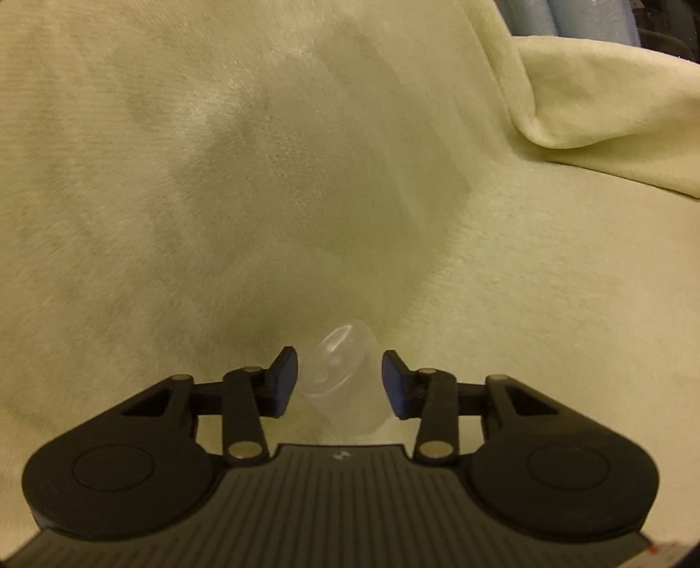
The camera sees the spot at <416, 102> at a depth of 196 mm.
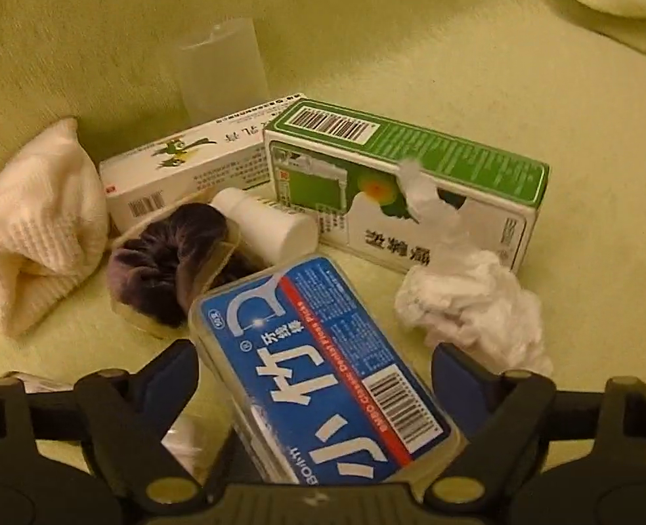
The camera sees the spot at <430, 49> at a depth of 326 mm.
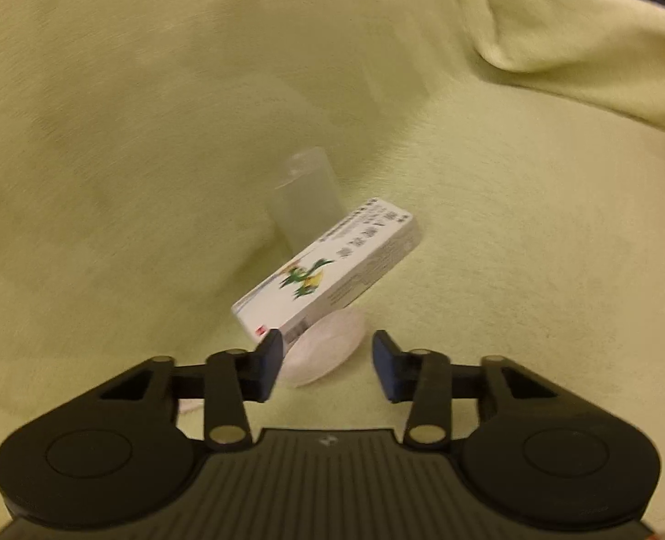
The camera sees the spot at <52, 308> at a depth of 110 mm.
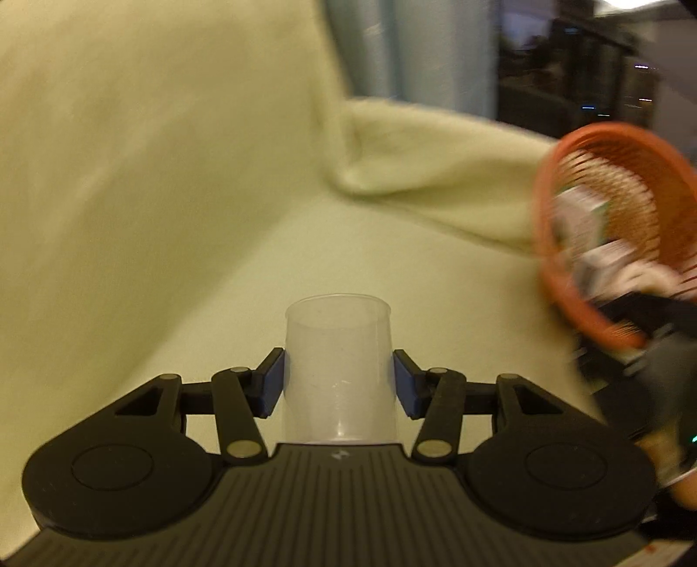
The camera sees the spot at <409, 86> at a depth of 408 mm.
